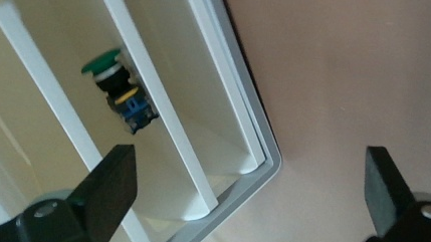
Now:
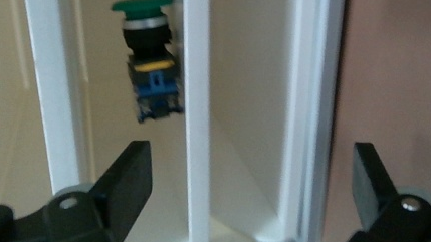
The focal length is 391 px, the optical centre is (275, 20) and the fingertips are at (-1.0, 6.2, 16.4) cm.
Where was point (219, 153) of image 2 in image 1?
[196, 136]
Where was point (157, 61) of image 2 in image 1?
[127, 92]
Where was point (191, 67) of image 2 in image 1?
[150, 85]
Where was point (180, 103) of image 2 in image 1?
[154, 111]
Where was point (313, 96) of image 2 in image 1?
[233, 69]
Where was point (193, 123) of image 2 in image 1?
[167, 119]
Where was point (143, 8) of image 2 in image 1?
[103, 63]
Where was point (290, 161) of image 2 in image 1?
[238, 114]
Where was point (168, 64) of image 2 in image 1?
[135, 90]
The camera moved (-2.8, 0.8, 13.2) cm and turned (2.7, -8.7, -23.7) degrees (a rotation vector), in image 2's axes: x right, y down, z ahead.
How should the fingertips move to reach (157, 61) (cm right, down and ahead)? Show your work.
Same point in image 1: (127, 92)
Lens distortion: small, but the point shifts too little to triangulate reliably
Depth by eye ≈ 25.3 cm
Right of the camera = (x - centre x) × depth / focal length = (157 - 275) × 25.3 / 391 = -7.6 cm
Down from the camera = (y - centre y) × depth / focal length = (61 - 20) × 25.3 / 391 = 2.7 cm
Offset = (right, down, depth) - fingertips = (-7.6, 2.7, 25.3) - (-1.0, 6.2, 16.4) = (-6.6, -3.5, 8.9) cm
Is that point where the fingertips would close? no
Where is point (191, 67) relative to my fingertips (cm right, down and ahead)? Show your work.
Same point in image 1: (150, 85)
Lens distortion: small
Without the rotation = (150, 85) rotated by (-2.7, 8.7, 23.7) degrees = (192, 58)
Disparity in y = 58 - 67 = -9 px, too small to triangulate
Depth by eye ≈ 20.2 cm
Right of the camera = (x - centre x) × depth / focal length = (191 - 275) × 20.2 / 391 = -4.3 cm
Down from the camera = (y - centre y) × depth / focal length = (67 - 20) × 20.2 / 391 = 2.4 cm
Offset = (right, down, depth) - fingertips = (-4.3, 2.4, 20.2) - (-1.0, 6.2, 16.4) = (-3.3, -3.8, 3.8) cm
Is that point where the fingertips would close? no
